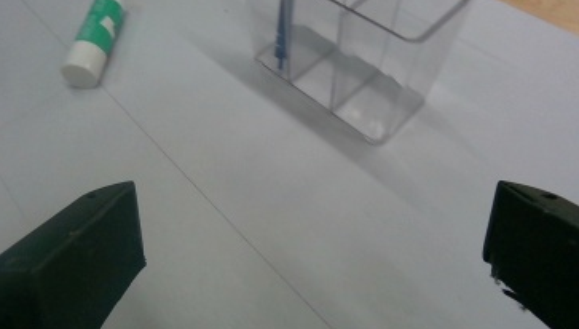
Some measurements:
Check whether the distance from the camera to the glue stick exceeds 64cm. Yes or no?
no
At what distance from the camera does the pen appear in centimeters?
Roughly 22.1cm from the viewpoint.
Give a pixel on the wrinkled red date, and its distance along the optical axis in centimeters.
This image doesn't seem to have a wrinkled red date in it.
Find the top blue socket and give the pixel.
I don't see the top blue socket anywhere in the frame.
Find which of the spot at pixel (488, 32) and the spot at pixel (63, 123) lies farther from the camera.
The spot at pixel (488, 32), I'd say.
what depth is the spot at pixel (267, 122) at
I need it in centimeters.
It's 24.8cm away.
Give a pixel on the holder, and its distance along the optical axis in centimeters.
(377, 56), 18.0cm
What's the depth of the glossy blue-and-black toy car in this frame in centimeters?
I can't answer that: there isn't a glossy blue-and-black toy car in the photo.
